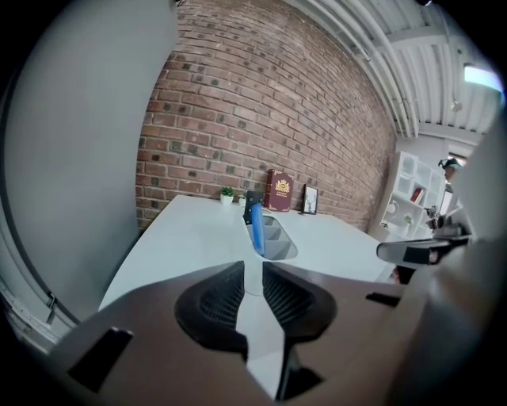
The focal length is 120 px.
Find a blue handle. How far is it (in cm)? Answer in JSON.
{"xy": [257, 222], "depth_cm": 16.8}
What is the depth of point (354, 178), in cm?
103.1
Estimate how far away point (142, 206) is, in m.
0.501
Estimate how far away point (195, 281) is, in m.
0.063
